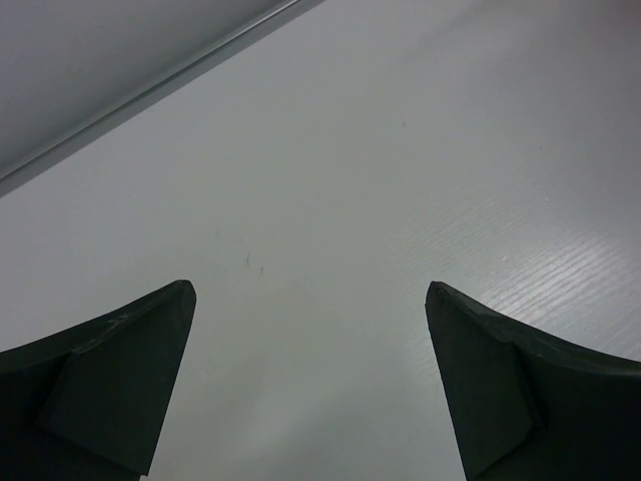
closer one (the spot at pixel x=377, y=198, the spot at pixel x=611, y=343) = The spot at pixel x=611, y=343
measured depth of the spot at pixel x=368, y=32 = 38.7 cm
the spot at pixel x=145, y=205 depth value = 36.6 cm
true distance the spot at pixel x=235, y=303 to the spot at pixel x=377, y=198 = 14.3 cm
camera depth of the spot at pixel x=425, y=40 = 37.1 cm
